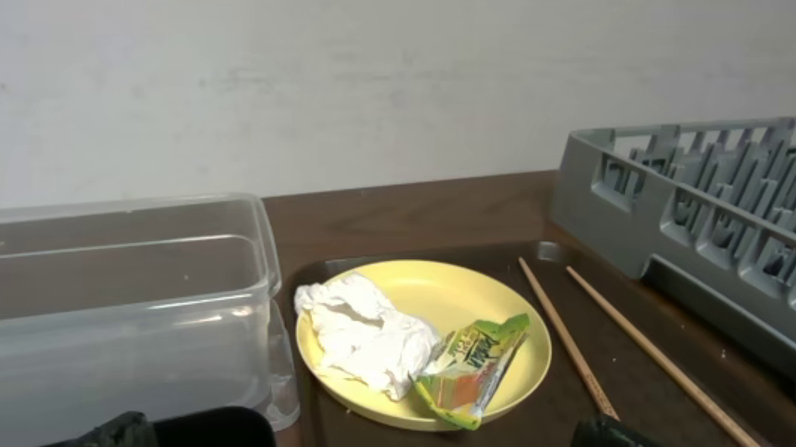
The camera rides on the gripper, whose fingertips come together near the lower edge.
Only counting the approach direction, the plate at x=439, y=291 is forward of the fingertip plane by 30.0 cm.
I need to move sideways to line up with the plate at x=439, y=291, and the move is 6.5 cm to the right.
Distance from the claw tips to the chopstick at x=682, y=380 is estimated at 33.5 cm.
